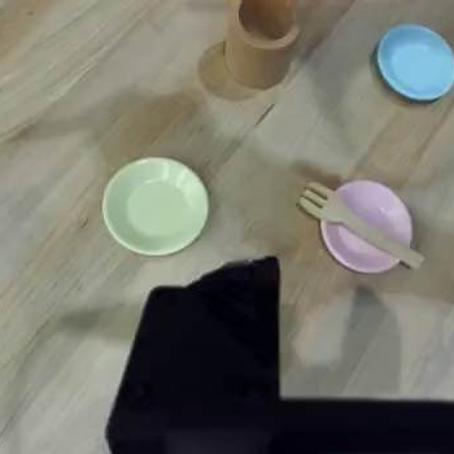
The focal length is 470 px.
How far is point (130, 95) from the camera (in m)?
0.394
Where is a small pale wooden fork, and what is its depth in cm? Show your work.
Pixel: (357, 226)
Endpoints: (302, 193), (422, 255)
Apparent span = √((422 - 302)² + (255 - 193)²) = 135 px
Real span ≈ 11.0 cm
Depth = focal length × real span / apparent span = 470 × 11.0 / 135 = 38.3 cm
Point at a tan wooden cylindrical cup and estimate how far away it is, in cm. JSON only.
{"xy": [261, 46], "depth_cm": 36.1}
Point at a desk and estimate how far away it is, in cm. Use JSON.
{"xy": [1, 326], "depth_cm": 33.6}
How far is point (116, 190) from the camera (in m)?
0.364
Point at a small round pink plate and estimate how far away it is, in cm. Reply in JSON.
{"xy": [376, 205], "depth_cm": 40.3}
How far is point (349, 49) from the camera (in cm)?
44.5
